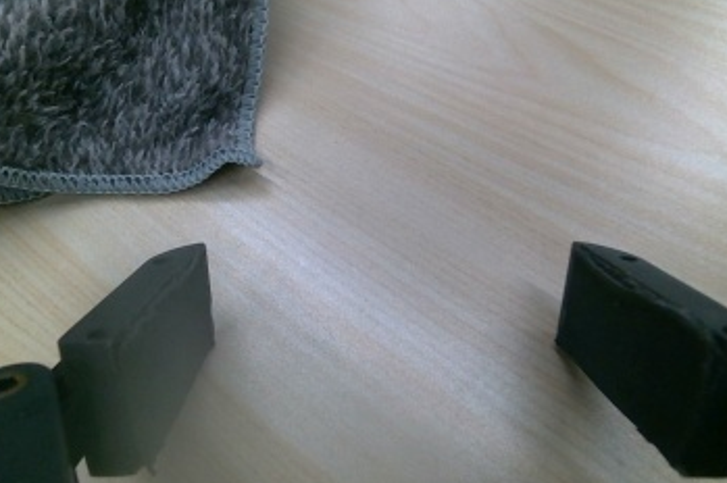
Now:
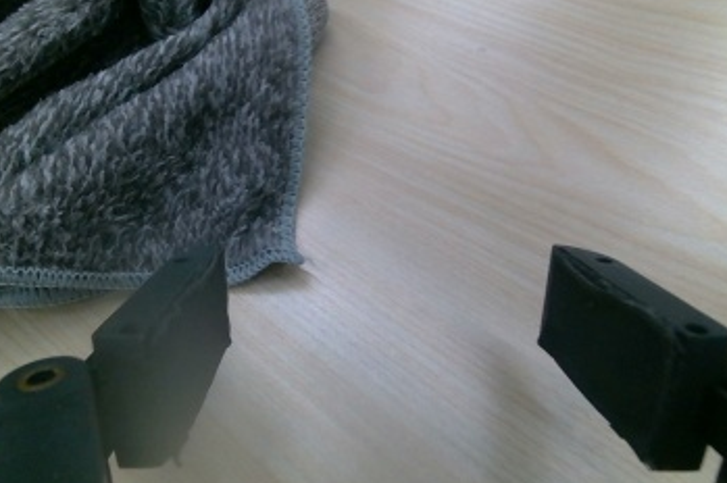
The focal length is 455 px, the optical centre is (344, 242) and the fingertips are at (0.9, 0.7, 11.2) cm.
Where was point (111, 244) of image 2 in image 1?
[38, 138]
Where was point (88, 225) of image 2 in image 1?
[8, 112]
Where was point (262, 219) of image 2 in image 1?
[217, 121]
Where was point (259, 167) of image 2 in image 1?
[213, 60]
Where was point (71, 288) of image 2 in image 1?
out of view
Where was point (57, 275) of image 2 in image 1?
out of view
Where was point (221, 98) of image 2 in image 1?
out of view
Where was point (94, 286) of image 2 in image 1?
[18, 185]
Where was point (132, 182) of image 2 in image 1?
[62, 65]
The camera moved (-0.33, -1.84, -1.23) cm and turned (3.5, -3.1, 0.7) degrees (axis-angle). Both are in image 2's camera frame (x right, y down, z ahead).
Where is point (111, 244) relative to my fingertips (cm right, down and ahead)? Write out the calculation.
Same point in image 1: (38, 138)
Lens distortion: small
With the camera's turn undone = (38, 138) rotated by (-3.5, 3.1, -0.7) degrees = (75, 173)
Parallax in y = 173 - 244 = -71 px
Pixels from centre = 173 - 242 = -69 px
Depth = (focal length * move down - pixels from centre * move ahead) / parallax = (455 * (-1.84) - (-69) * (-1.23)) / (-71) = (-837.2 - 84.87) / (-71) = -922.07 / (-71) = 13.0 cm
Right of the camera = (x - centre x) * depth / focal length = (111 - 344) * 13.0 / 455 = -6.7 cm
Down from the camera = (y - centre y) * depth / focal length = (244 - 242) * 13.0 / 455 = 0.1 cm
Offset = (right, down, depth) - fingertips = (-6.7, 0.1, 13.0) - (0.9, 0.7, 11.2) = (-7.6, -0.6, 1.8) cm
Between the fingers? no
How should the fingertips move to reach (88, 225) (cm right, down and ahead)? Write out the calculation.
Same point in image 1: (8, 112)
Lens distortion: small
With the camera's turn undone = (8, 112) rotated by (-3.5, 3.1, -0.7) degrees = (48, 149)
Parallax in y = 149 - 225 = -76 px
Pixels from centre = 149 - 242 = -93 px
Depth = (focal length * move down - pixels from centre * move ahead) / parallax = (455 * (-1.84) - (-93) * (-1.23)) / (-76) = (-837.2 - 114.39) / (-76) = -951.59 / (-76) = 12.5 cm
Right of the camera = (x - centre x) * depth / focal length = (88 - 344) * 12.5 / 455 = -7.0 cm
Down from the camera = (y - centre y) * depth / focal length = (225 - 242) * 12.5 / 455 = -0.5 cm
Offset = (right, down, depth) - fingertips = (-7.0, -0.5, 12.5) - (0.9, 0.7, 11.2) = (-7.9, -1.2, 1.3) cm
Between the fingers? no
